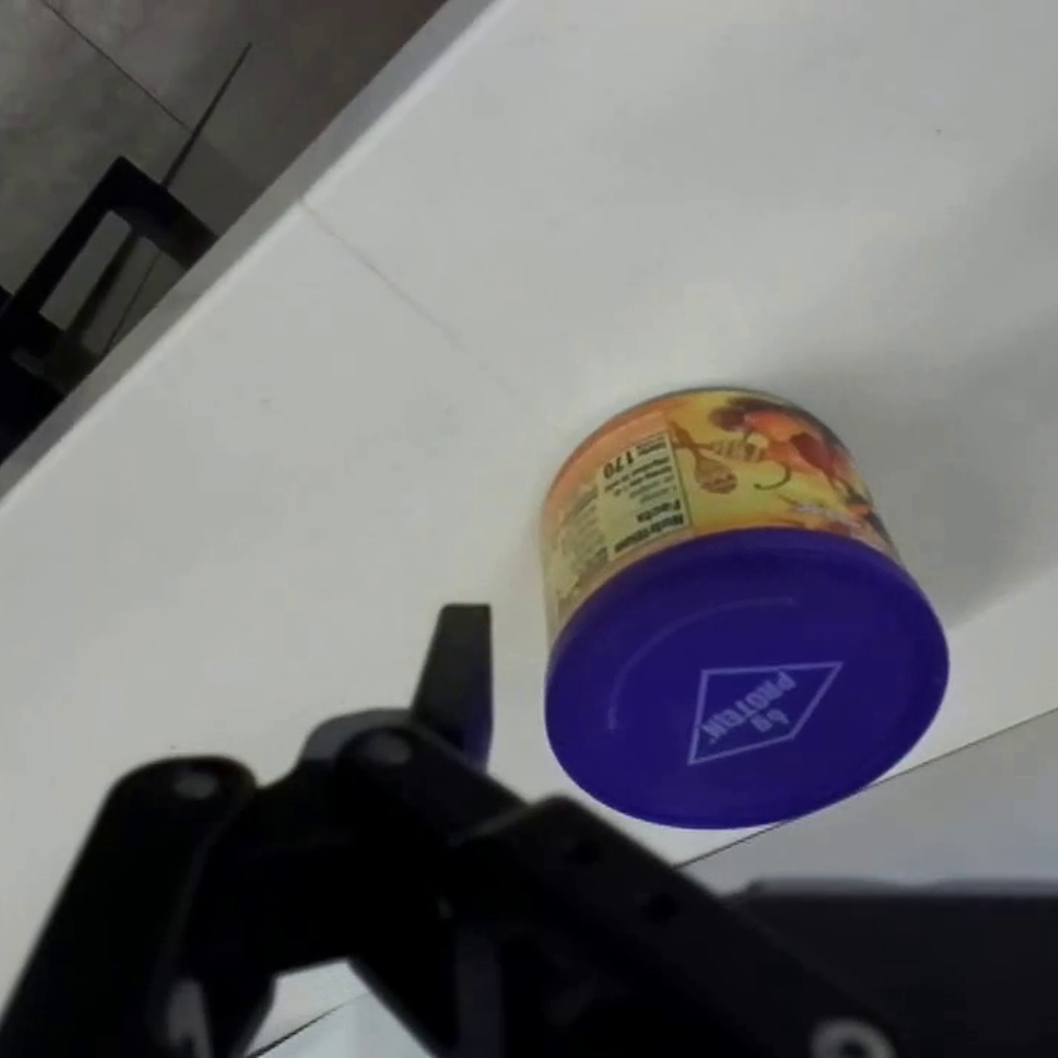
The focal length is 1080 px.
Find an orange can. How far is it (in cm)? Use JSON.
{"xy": [744, 603], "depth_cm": 21.8}
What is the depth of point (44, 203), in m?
1.015
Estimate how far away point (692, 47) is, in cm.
20.6
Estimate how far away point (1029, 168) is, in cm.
22.6
